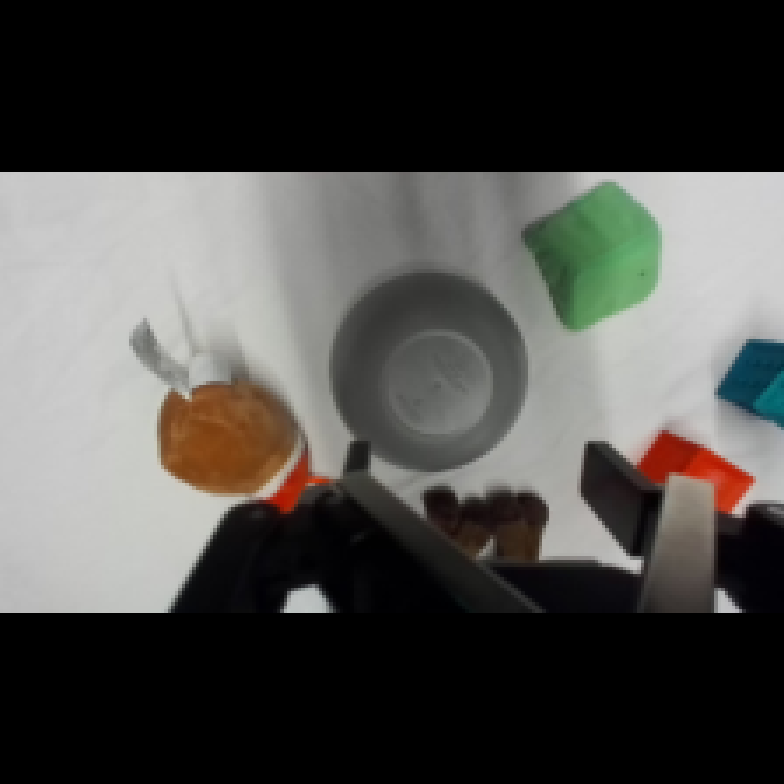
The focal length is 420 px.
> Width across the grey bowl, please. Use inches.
Around 6.2 in.
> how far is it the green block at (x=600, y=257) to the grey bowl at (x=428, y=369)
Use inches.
Around 6.4 in.
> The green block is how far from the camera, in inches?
Around 13.0 in.
